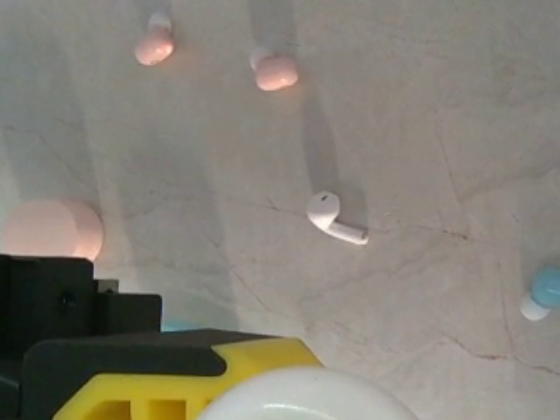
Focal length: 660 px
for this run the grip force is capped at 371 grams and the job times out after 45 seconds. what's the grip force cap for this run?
the grip force is capped at 371 grams.
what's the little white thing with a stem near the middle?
it's a white wireless earbud.
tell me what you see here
a black and yellow gripper and a white rounded object are in front of a grey marbled surface with two pink earbuds, a white one, part of a blue and white one, and a rounded pink case.
Check if the point at <92, 47> is closer to camera than the point at <413, 102>. (Y/N)
N
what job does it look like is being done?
probably picking up or sorting earbuds
